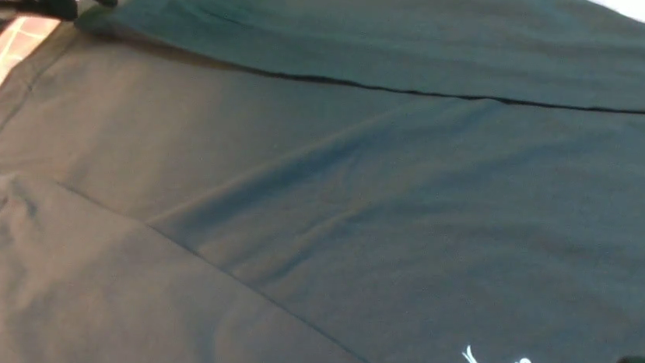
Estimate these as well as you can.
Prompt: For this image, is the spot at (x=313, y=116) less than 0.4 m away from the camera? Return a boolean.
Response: False

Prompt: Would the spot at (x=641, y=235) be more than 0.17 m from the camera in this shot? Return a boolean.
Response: True

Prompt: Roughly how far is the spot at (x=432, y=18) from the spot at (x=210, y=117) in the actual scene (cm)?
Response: 20.1 cm.

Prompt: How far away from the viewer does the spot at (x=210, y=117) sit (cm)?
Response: 57.9 cm.

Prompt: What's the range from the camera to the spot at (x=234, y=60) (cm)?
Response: 61.3 cm.

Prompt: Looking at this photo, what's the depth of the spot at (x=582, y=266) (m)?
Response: 0.409 m.

